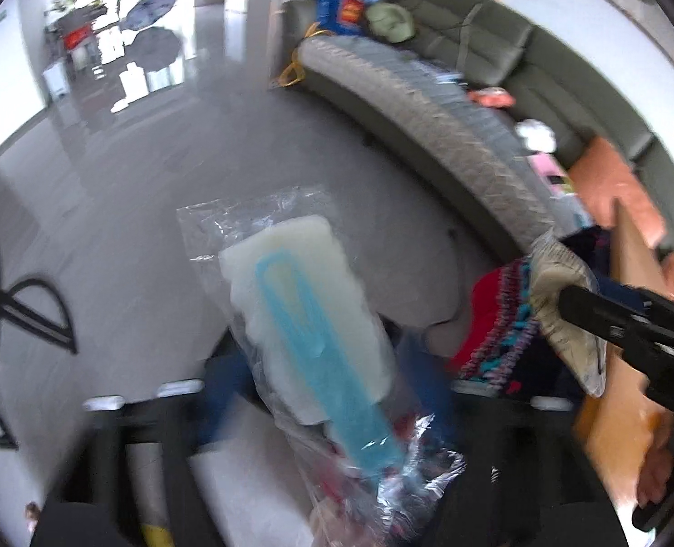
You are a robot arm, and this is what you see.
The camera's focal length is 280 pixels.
is the spot at pixel (x=369, y=266) closer than 40 cm to the camera
Yes or no? No
Give me the depth of the spot at pixel (x=400, y=160). Roughly is fine. Tell me briefly. Looks like 124 cm.
Camera-to-spot at pixel (x=120, y=217) range? Roughly is fine. Tell me briefly. Roughly 86 cm.
Depth reading at the spot at pixel (x=139, y=96)? Roughly is fine. Answer in a sentence. Its depth is about 128 cm.
